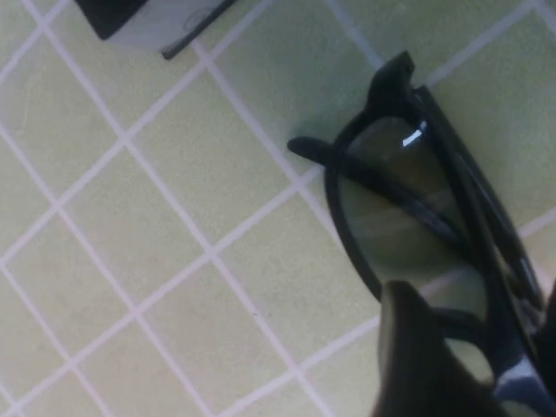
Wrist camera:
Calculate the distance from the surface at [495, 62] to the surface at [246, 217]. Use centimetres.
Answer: 8.8 cm
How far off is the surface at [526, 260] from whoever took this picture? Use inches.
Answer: 6.2 in
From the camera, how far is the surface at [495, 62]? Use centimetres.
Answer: 15.4 cm
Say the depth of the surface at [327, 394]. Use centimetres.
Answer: 18.7 cm
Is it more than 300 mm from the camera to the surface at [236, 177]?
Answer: no
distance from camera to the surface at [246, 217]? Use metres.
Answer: 0.185 m
